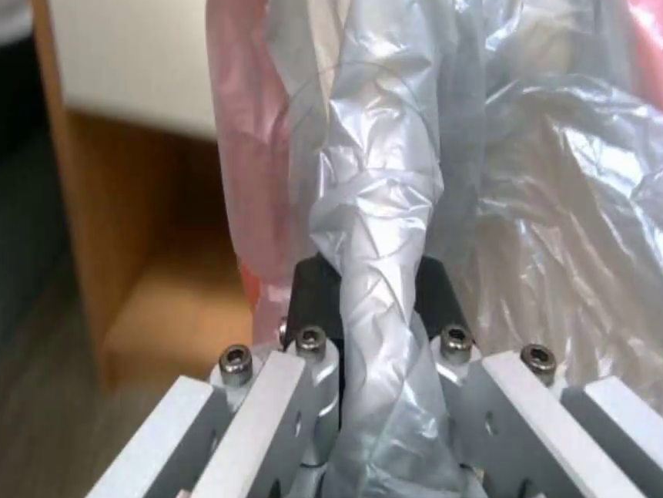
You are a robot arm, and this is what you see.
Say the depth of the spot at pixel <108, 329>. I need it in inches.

16.6

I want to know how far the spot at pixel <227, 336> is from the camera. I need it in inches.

17.7

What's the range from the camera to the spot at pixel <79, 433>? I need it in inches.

15.9

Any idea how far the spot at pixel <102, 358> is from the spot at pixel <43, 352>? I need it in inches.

3.8

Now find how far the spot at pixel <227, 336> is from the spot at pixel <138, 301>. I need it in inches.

4.5

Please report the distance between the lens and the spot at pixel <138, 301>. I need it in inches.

17.9

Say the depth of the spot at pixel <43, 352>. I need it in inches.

17.6

